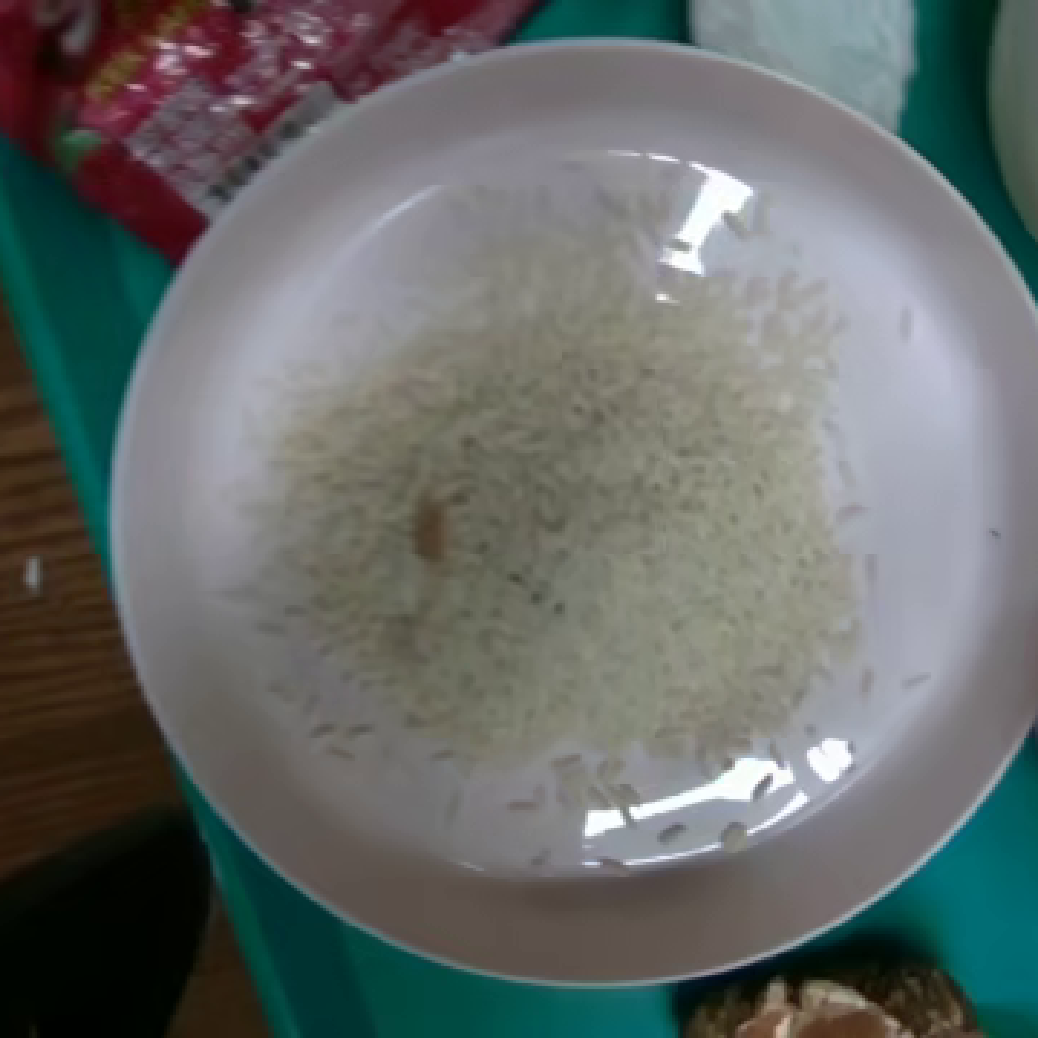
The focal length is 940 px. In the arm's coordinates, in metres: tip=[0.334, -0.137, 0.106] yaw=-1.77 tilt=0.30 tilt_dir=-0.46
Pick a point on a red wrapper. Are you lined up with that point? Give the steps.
Red wrapper: at (157, 90)
Going straight down, the gripper lands at: (612, 600)
Offset right in the picture ≈ -0.076 m
Offset up in the picture ≈ 0.093 m
Picture right, in the arm's axes = (cos(yaw), sin(yaw)) = (cos(-1.77), sin(-1.77)) = (-0.198, -0.980)
Picture up, in the arm's axes = (-sin(yaw), cos(yaw)) = (0.980, -0.198)
Move = offset right · picture right + offset up · picture up = -0.076 · (-0.198, -0.980) + 0.093 · (0.980, -0.198) = (0.106, 0.056) m
New position = tip + move = (0.334, -0.137) + (0.106, 0.056) = (0.440, -0.081) m
Distance to move = √(0.106² + 0.056²) = 0.120 m
Lined up (within 0.02 m)? 0.120 ≥ 0.02, so no
